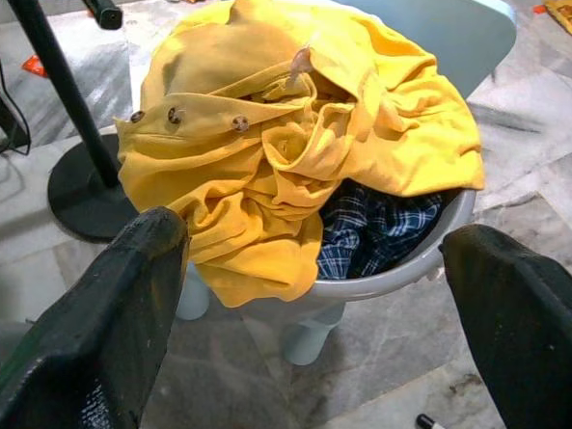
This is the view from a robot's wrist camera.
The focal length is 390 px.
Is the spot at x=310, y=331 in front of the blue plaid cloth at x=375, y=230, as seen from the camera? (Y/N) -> N.
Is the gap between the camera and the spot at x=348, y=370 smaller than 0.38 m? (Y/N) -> N.
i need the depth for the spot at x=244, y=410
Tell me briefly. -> About 0.803 m.
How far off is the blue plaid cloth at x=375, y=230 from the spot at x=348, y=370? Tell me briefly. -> Around 0.606 m.
